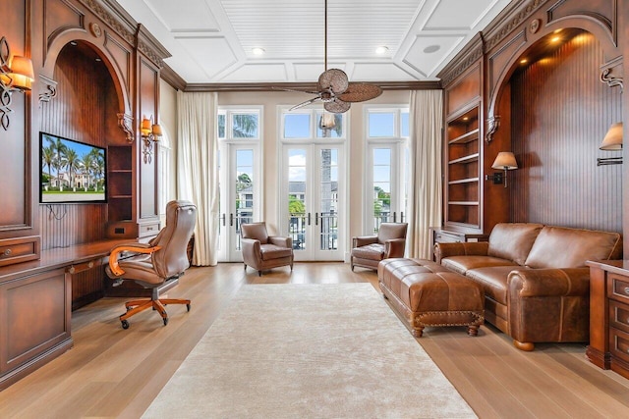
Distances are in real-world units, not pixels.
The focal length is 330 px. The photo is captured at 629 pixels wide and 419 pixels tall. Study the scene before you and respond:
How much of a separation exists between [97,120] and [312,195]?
3684 millimetres

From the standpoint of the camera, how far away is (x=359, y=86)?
3.60m

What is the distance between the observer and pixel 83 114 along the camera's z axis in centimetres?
396

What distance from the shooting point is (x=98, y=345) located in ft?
9.29

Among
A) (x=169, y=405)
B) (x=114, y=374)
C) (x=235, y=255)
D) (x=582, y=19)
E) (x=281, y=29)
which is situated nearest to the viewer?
(x=169, y=405)

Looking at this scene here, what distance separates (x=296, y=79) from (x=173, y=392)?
17.7ft

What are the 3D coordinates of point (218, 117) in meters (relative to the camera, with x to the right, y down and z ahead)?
(-1.90, -1.83, 6.60)

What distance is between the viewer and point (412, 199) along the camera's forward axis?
616cm

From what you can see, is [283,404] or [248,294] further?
[248,294]

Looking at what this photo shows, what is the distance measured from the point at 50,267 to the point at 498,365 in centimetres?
345

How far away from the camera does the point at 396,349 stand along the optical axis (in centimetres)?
269

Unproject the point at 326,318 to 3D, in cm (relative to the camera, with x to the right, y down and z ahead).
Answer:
(13, 113, 345)

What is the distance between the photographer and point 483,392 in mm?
2105

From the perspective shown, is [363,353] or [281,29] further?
[281,29]

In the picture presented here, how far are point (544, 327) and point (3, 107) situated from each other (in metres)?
4.50

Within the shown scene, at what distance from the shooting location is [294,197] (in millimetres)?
6602

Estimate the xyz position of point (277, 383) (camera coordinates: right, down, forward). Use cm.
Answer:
(-24, 115, 220)

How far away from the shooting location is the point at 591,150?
3367mm

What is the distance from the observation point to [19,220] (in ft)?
8.55

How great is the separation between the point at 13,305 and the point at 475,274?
3842 mm

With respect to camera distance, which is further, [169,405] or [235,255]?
[235,255]

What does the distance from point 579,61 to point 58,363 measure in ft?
18.1

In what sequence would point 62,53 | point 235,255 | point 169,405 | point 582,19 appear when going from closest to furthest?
point 169,405
point 582,19
point 62,53
point 235,255
